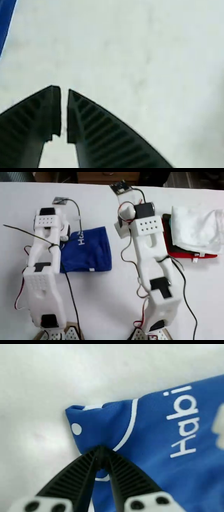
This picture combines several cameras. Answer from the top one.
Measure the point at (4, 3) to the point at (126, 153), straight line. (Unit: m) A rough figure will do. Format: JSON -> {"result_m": 0.15}
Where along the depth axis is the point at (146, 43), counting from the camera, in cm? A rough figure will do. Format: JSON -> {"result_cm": 25}
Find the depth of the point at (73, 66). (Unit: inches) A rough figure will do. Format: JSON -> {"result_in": 10}
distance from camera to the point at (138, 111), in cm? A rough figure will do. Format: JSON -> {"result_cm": 26}
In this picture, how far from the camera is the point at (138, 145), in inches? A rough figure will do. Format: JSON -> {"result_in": 4}
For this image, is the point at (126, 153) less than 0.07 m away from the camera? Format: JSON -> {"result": false}
